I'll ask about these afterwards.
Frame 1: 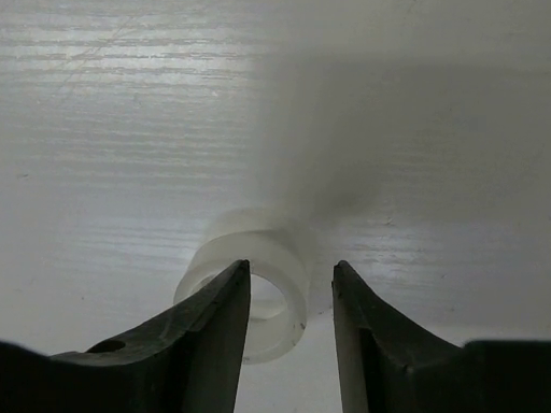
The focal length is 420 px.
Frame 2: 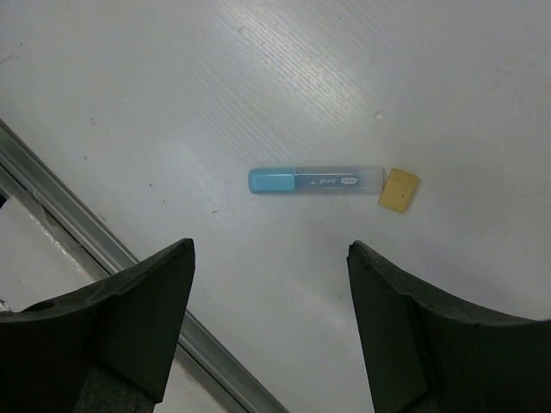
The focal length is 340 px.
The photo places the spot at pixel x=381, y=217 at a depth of 29.3 centimeters.
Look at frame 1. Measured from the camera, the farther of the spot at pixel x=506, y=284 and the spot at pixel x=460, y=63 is the spot at pixel x=506, y=284.
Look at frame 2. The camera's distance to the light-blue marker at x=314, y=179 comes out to 29.0 centimeters.
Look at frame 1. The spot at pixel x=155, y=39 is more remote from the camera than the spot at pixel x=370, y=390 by 7.9 centimeters.
